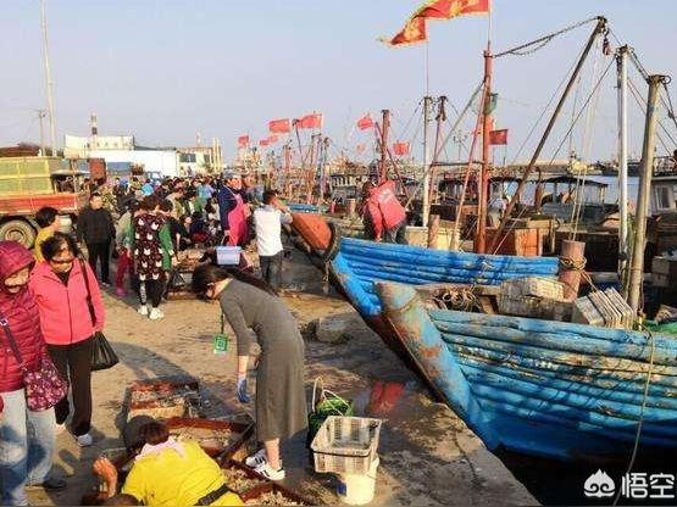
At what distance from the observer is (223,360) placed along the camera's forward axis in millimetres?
6958

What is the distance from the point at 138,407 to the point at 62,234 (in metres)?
1.56

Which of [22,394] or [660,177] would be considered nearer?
[22,394]

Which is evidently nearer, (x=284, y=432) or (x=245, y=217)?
(x=284, y=432)

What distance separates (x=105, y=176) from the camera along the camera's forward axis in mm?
29237

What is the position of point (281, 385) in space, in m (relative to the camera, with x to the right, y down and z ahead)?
(-0.39, 0.90, 3.92)

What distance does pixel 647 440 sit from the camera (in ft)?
15.7

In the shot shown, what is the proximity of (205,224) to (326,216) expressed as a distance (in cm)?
343

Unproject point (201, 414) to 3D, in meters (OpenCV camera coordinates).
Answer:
(-1.24, 1.46, 5.26)

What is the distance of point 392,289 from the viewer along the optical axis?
453 centimetres

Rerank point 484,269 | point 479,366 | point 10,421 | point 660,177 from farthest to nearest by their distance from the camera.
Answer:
point 660,177 > point 484,269 > point 479,366 > point 10,421

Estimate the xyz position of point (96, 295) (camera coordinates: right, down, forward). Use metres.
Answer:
(-1.87, 0.33, 4.51)

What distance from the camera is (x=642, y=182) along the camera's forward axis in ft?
17.5

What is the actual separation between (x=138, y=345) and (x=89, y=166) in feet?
67.7

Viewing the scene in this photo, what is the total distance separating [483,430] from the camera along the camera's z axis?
16.2 feet

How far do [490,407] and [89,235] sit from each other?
291 inches

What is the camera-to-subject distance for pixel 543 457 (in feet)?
16.8

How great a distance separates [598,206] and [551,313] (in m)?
11.2

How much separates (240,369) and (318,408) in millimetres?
814

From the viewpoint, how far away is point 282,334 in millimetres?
3873

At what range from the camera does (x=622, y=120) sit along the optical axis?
611cm

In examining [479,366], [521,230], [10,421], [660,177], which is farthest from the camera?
[660,177]

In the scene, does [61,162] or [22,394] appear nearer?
[22,394]
